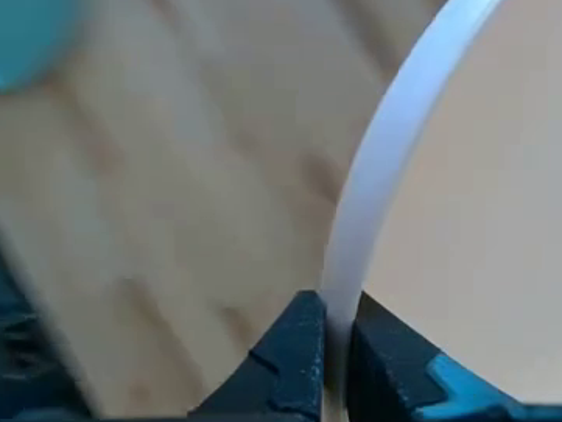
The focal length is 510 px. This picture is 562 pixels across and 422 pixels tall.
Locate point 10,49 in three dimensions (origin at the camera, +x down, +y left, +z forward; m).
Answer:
(-0.120, 0.200, 0.377)

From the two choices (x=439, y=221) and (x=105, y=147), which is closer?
(x=439, y=221)

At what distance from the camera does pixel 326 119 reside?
0.32m

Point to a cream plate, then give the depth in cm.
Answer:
[554, 179], 13.8 cm

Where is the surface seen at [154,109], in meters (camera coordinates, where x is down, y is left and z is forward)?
(-0.070, 0.087, 0.353)

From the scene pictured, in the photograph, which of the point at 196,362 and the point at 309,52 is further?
the point at 196,362

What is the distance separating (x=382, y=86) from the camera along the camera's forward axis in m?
0.31

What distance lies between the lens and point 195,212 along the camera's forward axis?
0.35 m

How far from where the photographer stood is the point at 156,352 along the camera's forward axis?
0.37m

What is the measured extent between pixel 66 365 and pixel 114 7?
27.2 centimetres

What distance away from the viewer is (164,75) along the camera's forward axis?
0.35 m

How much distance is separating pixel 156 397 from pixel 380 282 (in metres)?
0.31

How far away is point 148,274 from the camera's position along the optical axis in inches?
14.48

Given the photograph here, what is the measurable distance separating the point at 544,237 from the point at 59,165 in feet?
1.11

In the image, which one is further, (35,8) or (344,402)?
(35,8)

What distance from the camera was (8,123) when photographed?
1.272 feet

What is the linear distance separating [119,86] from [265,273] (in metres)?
0.17

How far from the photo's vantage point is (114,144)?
36.4 cm
